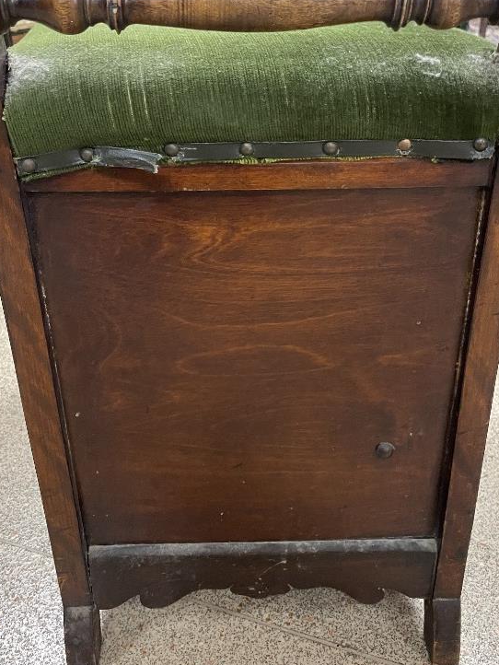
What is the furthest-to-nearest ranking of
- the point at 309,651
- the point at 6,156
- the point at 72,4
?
the point at 309,651 → the point at 6,156 → the point at 72,4

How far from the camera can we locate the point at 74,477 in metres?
0.77

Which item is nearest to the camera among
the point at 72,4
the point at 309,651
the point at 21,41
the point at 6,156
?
the point at 72,4

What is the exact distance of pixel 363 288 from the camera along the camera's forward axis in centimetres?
67

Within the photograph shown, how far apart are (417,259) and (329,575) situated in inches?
15.5

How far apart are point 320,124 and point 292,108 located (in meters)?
0.03

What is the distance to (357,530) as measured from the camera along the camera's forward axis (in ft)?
2.72

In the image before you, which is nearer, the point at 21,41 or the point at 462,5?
the point at 462,5

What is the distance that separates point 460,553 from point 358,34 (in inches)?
21.7

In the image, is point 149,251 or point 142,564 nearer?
point 149,251

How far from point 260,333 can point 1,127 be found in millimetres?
292

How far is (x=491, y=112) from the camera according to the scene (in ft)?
1.90

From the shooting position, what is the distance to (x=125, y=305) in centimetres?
68

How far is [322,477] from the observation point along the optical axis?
0.79 metres

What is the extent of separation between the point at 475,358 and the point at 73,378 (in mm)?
385

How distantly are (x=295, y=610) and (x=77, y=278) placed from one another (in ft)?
1.75

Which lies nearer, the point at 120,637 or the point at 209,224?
the point at 209,224

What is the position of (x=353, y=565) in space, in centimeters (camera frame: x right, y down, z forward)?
(12, 26, 84)

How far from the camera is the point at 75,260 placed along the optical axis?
65 centimetres

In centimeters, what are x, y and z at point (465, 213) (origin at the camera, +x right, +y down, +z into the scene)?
(19, -10, 64)

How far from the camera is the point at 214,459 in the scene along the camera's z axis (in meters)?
0.78

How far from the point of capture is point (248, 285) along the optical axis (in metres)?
0.67

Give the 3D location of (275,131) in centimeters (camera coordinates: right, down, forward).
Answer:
(2, -16, 58)
